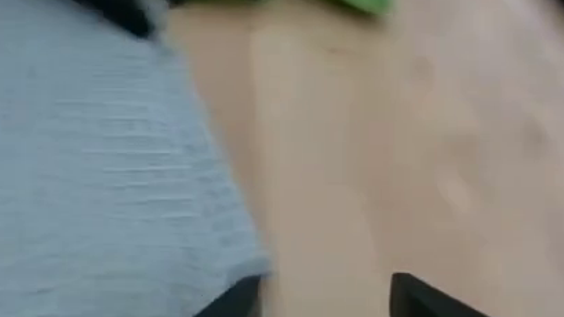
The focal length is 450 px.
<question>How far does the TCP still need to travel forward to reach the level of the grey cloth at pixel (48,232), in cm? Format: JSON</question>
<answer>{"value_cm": 2.6}</answer>
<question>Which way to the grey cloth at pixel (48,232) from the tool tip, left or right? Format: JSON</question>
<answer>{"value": "left"}</answer>
